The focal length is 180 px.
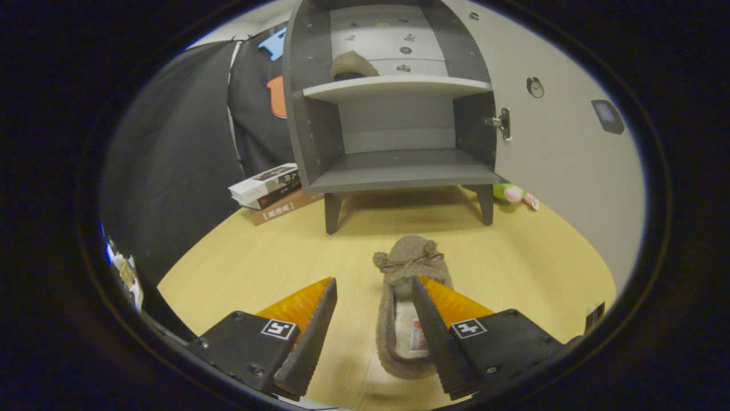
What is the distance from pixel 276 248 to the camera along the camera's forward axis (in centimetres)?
35.4

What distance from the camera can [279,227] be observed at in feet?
1.427

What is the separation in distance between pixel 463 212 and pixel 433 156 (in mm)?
170

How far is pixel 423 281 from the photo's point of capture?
0.434 ft

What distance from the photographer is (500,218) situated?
35.3cm

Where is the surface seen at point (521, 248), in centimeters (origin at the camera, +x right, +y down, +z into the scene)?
(29.1, 9.2, 25.3)

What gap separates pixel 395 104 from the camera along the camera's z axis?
44.0 cm

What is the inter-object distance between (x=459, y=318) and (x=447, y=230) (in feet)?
0.982

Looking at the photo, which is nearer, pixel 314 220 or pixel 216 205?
pixel 314 220

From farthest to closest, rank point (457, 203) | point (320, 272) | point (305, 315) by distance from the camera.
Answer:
point (457, 203)
point (320, 272)
point (305, 315)

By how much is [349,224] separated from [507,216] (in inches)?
15.33

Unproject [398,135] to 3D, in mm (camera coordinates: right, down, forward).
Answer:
(82, -240, 498)

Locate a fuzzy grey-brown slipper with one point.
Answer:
[405,268]

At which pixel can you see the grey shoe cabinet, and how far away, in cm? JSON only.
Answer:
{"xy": [399, 171], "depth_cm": 32.6}

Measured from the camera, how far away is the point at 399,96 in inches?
14.85

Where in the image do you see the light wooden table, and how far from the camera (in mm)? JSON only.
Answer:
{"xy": [256, 257], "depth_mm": 327}

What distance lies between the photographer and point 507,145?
0.739 feet

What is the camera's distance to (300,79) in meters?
0.238

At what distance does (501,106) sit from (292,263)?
1.637ft

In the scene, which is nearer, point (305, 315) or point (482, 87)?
point (305, 315)
